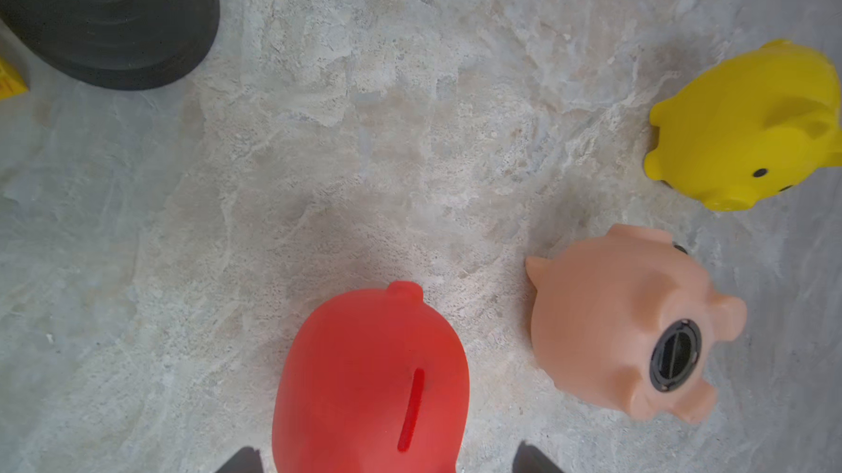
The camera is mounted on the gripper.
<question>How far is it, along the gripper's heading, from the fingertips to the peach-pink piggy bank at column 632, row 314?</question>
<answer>0.090 m</answer>
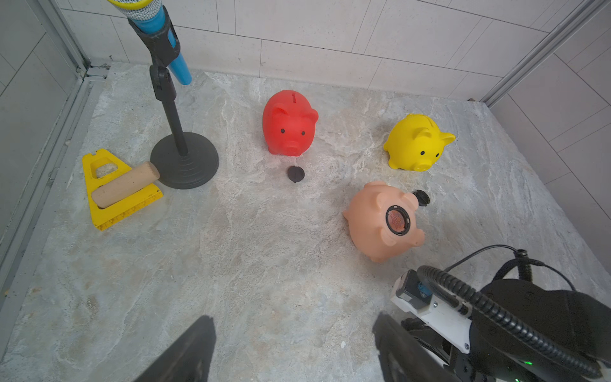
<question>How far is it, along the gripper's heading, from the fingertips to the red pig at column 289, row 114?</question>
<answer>0.329 m</answer>
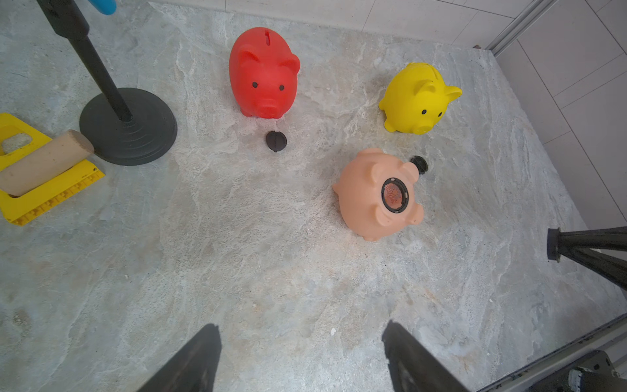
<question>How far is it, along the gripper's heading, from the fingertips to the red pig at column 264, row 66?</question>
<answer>0.280 m</answer>
